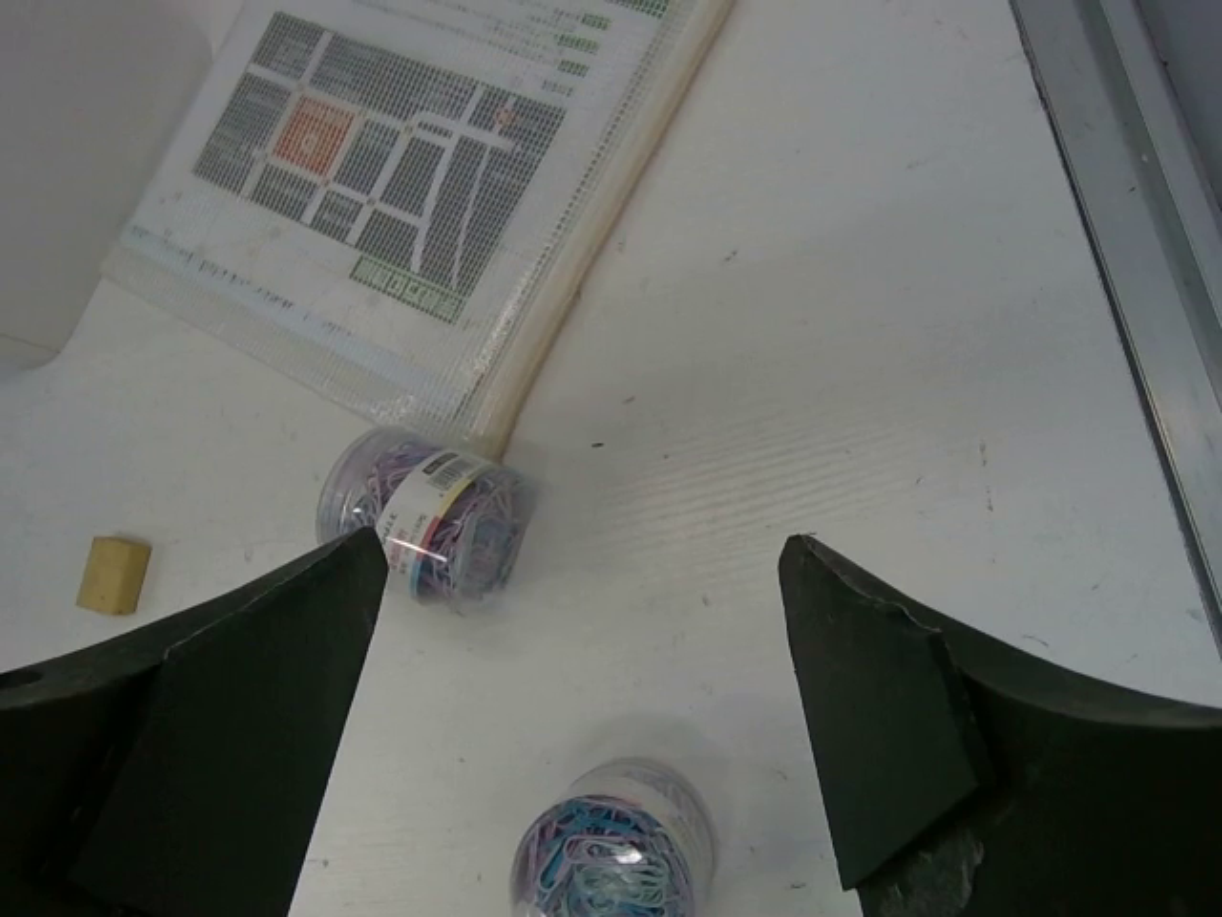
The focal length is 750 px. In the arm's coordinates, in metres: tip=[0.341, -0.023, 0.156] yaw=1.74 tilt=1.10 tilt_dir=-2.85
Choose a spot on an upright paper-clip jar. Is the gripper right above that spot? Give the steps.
Upright paper-clip jar: at (615, 851)
Where the gripper would land: (686, 583)
Offset right in the image ≈ -0.015 m
Offset up in the image ≈ -0.082 m
Image right, in the arm's axes = (cos(yaw), sin(yaw)) = (cos(1.74), sin(1.74)) = (-0.168, 0.986)
Image up, in the arm's axes = (-sin(yaw), cos(yaw)) = (-0.986, -0.168)
Move = offset right × image right + offset up × image up = -0.015 × (-0.168, 0.986) + (-0.082) × (-0.986, -0.168) = (0.083, -0.001) m
Goal = tip + move = (0.341, -0.023) + (0.083, -0.001) = (0.424, -0.024) m
Distance to move = √(0.083² + (-0.001)²) = 0.083 m
Lined up (within 0.02 m)? 0.083 ≥ 0.02, so no
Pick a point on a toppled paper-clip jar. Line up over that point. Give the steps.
Toppled paper-clip jar: at (430, 512)
Where the gripper would land: (686, 583)
Offset right in the image ≈ -0.077 m
Offset up in the image ≈ 0.021 m
Image right, in the arm's axes = (cos(yaw), sin(yaw)) = (cos(1.74), sin(1.74)) = (-0.168, 0.986)
Image up, in the arm's axes = (-sin(yaw), cos(yaw)) = (-0.986, -0.168)
Move = offset right × image right + offset up × image up = -0.077 × (-0.168, 0.986) + 0.021 × (-0.986, -0.168) = (-0.008, -0.079) m
Goal = tip + move = (0.341, -0.023) + (-0.008, -0.079) = (0.333, -0.102) m
Distance to move = √((-0.008)² + (-0.079)²) = 0.079 m
Lined up before the move (within 0.02 m)? 0.079 ≥ 0.02, so no
